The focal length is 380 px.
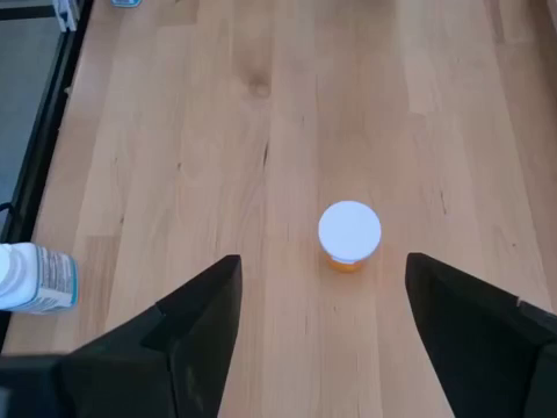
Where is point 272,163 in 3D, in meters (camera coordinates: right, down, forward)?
(-0.006, -0.046, 0.373)

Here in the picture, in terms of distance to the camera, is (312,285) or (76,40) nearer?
(312,285)

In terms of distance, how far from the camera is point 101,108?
16.68 inches

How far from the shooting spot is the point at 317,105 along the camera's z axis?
1.279ft

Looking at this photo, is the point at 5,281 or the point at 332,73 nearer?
the point at 5,281

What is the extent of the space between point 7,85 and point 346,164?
41.0cm

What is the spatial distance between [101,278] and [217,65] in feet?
0.837

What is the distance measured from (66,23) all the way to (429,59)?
43.4cm

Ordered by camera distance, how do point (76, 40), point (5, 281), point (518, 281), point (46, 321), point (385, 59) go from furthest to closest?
point (76, 40), point (385, 59), point (46, 321), point (518, 281), point (5, 281)

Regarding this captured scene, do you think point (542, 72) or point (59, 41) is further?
point (59, 41)

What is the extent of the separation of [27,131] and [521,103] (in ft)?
1.723

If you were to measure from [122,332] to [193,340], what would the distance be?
0.012 metres

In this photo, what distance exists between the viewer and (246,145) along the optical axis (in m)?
0.384

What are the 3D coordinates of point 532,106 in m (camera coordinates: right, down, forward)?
(0.251, -0.102, 0.356)

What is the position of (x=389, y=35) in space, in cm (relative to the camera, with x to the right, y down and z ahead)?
(12.4, -19.3, 40.9)

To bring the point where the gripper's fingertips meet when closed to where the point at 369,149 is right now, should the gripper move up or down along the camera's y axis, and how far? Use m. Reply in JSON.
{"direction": "up", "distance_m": 0.077}

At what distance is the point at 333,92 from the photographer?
393 millimetres

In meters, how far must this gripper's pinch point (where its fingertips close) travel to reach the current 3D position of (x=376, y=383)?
0.229

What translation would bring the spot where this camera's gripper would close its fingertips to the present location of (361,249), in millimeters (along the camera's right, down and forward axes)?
(44, 10, 156)

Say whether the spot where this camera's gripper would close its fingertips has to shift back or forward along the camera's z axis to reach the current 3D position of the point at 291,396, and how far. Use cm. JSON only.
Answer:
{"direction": "forward", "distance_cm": 18.9}

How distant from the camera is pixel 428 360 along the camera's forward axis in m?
0.293

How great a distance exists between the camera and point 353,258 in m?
0.263

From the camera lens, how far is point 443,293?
85mm

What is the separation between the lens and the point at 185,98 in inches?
16.29

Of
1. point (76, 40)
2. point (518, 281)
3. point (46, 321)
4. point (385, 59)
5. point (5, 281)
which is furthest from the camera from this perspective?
point (76, 40)

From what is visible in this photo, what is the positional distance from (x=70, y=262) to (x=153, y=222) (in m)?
0.081

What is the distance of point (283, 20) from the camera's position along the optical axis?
1.427 feet
